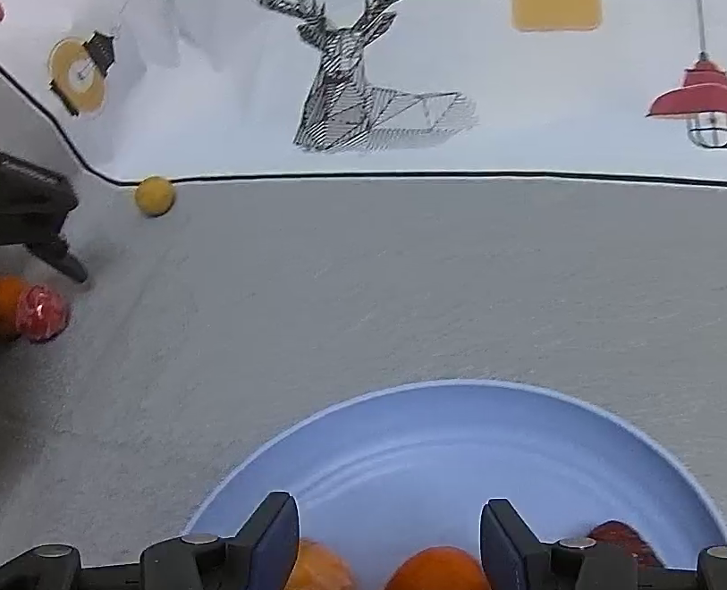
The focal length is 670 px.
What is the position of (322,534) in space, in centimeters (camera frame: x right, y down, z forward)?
(-1.6, 8.8, 23.5)

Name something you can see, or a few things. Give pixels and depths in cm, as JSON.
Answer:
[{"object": "red fruit", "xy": [43, 313], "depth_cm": 35.2}, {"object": "blue plate", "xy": [450, 435], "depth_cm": 24.6}]

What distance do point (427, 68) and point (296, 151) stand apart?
10.7 cm

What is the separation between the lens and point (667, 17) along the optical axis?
0.380 metres

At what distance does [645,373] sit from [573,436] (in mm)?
57

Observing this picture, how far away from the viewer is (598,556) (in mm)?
87

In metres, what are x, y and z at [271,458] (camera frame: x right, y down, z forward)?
(-0.035, 0.060, 0.243)

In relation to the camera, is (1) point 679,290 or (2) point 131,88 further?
(2) point 131,88

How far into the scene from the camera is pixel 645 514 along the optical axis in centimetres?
20.3

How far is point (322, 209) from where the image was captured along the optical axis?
391mm

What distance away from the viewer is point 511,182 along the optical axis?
0.368m

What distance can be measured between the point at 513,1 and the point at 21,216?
33.4 centimetres

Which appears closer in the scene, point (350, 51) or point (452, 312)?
point (452, 312)

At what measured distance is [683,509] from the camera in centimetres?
19.3

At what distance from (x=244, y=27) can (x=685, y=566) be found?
48.2 centimetres

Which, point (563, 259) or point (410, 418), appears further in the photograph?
point (563, 259)

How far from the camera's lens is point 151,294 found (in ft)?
1.212

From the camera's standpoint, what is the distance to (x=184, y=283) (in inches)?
14.54
